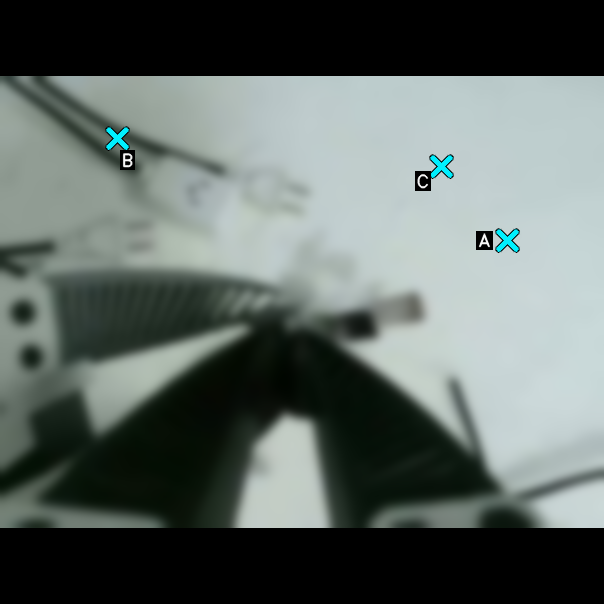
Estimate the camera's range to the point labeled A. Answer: about 0.368 meters
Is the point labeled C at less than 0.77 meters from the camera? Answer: yep
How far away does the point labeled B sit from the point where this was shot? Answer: about 0.343 meters
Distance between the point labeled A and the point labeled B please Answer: about 0.250 meters
